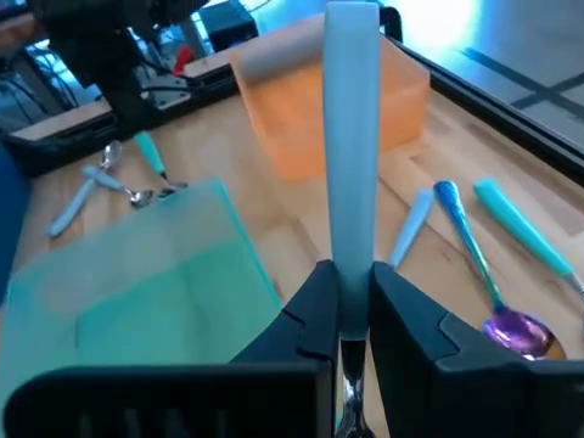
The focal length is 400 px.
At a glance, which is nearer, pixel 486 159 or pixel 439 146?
pixel 486 159

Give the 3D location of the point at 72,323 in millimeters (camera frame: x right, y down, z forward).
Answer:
(-196, 93, 371)

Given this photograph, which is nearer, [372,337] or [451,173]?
[372,337]

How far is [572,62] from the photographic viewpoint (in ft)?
5.855

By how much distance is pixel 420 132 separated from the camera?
422 millimetres

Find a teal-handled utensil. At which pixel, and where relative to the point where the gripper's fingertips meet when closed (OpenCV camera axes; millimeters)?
(351, 135), offset (-7, -35, -27)

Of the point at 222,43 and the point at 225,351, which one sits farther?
the point at 222,43

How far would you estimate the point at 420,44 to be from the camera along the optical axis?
2293 millimetres

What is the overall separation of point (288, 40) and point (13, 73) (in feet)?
4.735

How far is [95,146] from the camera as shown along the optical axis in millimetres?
583

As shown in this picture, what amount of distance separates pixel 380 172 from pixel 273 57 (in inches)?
10.97

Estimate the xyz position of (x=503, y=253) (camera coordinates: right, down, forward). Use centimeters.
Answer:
(16.7, 2.8, 30.0)

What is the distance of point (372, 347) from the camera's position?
0.300 feet

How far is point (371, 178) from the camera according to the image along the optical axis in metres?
0.087

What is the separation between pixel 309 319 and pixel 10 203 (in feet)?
1.778

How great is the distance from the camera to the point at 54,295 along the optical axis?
1.181ft

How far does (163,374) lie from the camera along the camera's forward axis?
1.44 inches

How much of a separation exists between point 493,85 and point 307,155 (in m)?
1.808
